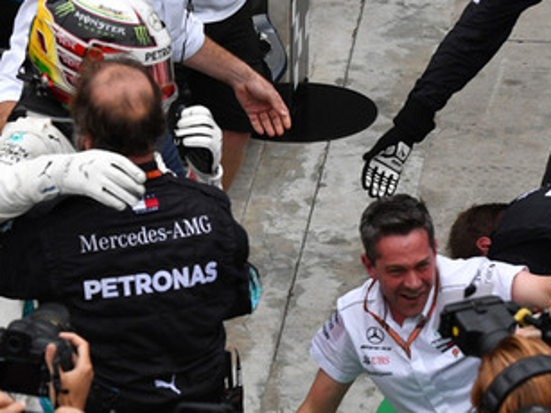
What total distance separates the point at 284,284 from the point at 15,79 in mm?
1914

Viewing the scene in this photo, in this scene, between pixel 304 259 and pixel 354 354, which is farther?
pixel 304 259

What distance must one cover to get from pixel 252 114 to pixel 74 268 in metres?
1.93

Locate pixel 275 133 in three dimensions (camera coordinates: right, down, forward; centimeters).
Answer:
(0, -26, 619)

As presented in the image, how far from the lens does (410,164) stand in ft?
25.1

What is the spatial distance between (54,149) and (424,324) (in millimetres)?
1250

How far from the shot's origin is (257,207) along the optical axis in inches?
290

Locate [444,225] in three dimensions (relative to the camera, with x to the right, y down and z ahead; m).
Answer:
(0.70, 0.08, 7.16)

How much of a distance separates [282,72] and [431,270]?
3053mm

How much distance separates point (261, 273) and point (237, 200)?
0.65 m

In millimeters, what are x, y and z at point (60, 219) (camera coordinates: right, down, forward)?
(-542, 34, 4324)

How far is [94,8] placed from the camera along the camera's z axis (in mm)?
4721

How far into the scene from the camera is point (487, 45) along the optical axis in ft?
21.2

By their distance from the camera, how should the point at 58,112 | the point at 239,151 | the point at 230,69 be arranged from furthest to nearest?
the point at 239,151 > the point at 230,69 > the point at 58,112

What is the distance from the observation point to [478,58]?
6455 mm

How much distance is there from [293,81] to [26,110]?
341 cm

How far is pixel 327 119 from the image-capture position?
315 inches

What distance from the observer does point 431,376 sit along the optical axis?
16.8 feet

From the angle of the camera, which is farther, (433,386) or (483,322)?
(433,386)

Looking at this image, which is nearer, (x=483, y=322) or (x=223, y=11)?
(x=483, y=322)

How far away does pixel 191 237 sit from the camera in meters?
4.34

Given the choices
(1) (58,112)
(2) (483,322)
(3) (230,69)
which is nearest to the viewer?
(2) (483,322)

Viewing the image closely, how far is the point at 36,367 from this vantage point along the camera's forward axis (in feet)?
12.5
